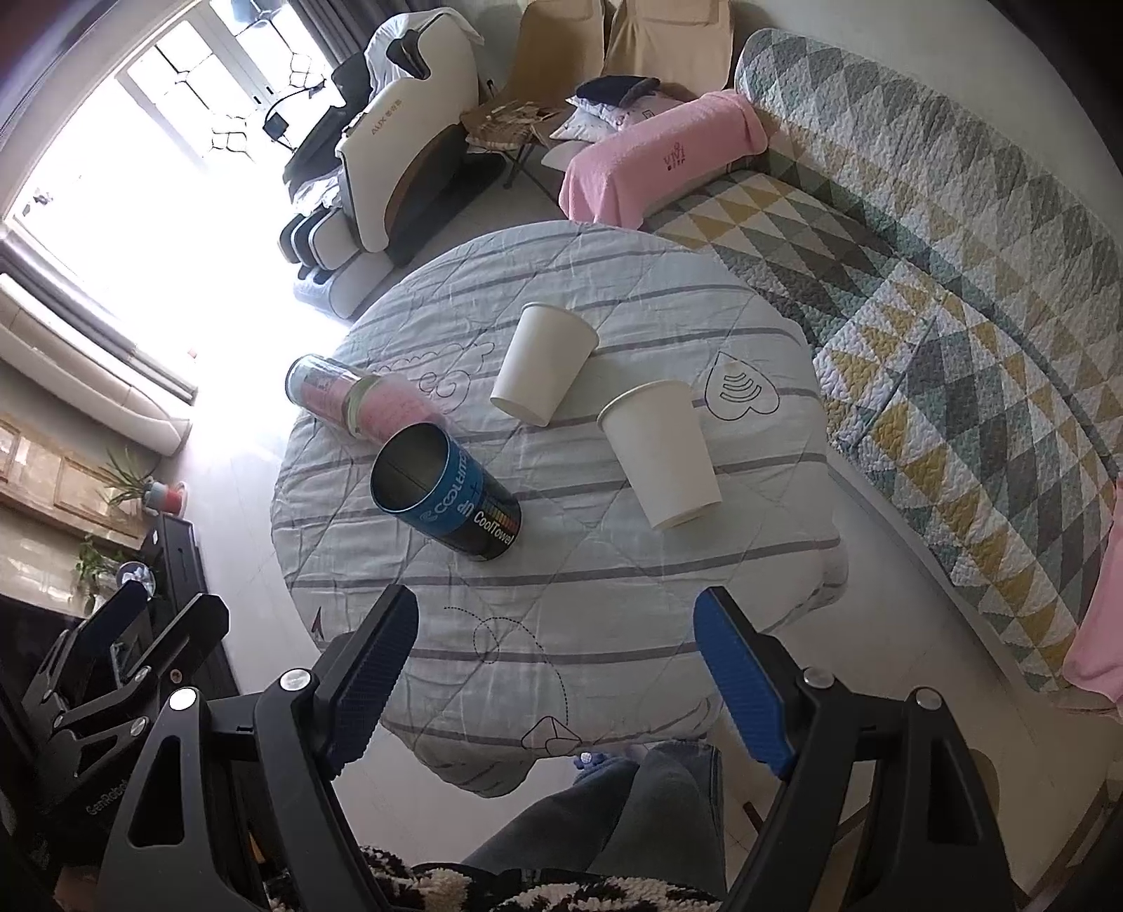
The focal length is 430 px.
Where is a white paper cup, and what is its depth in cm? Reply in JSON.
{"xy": [653, 428], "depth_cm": 28.1}
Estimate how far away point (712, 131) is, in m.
0.760
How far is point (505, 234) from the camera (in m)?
0.485
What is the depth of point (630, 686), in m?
0.282
